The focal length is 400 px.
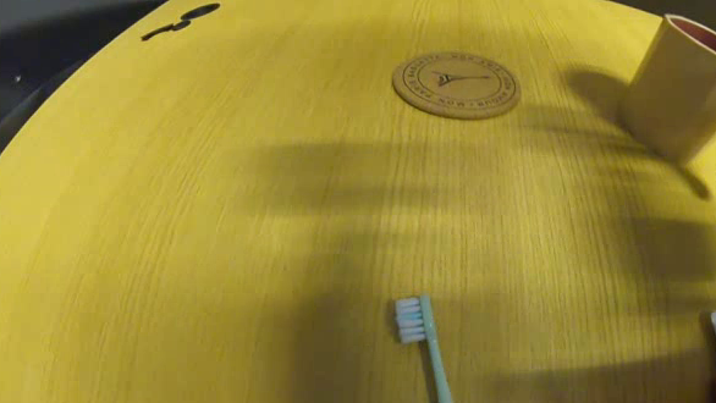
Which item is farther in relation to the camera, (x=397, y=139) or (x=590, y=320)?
(x=397, y=139)

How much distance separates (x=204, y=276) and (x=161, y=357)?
0.053 m

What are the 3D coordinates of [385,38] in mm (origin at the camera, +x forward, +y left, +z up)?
(338, -20, 175)

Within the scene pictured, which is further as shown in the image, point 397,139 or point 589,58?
point 589,58

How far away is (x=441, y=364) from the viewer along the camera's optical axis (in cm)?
14.5

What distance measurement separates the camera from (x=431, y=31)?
0.344 m

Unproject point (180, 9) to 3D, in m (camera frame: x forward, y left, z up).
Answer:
(0.511, 0.290, 0.362)

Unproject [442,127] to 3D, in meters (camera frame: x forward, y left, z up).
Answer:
(0.246, -0.053, 0.056)

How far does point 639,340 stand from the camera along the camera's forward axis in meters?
0.141

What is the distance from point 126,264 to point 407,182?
0.570 ft

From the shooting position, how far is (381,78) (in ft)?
0.950

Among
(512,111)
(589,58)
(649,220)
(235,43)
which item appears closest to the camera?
(649,220)

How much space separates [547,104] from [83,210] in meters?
0.348

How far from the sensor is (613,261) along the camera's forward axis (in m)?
0.171

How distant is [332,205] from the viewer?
21.1 centimetres

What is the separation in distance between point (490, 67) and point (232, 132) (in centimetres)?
20.3

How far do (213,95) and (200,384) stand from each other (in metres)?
0.248

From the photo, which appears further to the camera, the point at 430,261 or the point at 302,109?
the point at 302,109

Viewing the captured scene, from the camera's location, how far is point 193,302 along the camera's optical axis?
0.182 meters

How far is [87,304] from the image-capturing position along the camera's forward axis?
7.38 inches

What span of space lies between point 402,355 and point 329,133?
6.39 inches

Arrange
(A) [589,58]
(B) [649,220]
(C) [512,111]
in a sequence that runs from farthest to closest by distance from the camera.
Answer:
(A) [589,58] > (C) [512,111] > (B) [649,220]

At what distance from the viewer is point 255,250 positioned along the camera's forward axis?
0.198m
